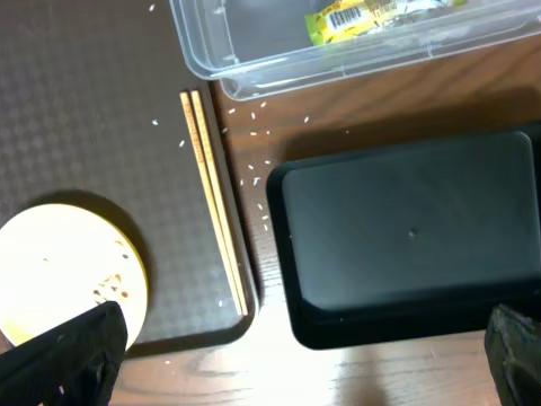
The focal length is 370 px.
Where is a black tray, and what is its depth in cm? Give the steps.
Location: (425, 236)
Edge pixels: (413, 143), (443, 332)
Apparent span = sqrt((443 - 413)^2 + (332 - 143)^2) = 191 px
Physical span ≈ 19.2 cm
Distance from the camera = focal length * physical span / apparent span = 370 * 19.2 / 191 = 37.2 cm
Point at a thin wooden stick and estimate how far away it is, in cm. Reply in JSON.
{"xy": [183, 95], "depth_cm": 36.9}
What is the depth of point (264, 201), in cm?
38.1
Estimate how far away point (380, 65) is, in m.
0.352
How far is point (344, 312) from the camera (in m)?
0.389
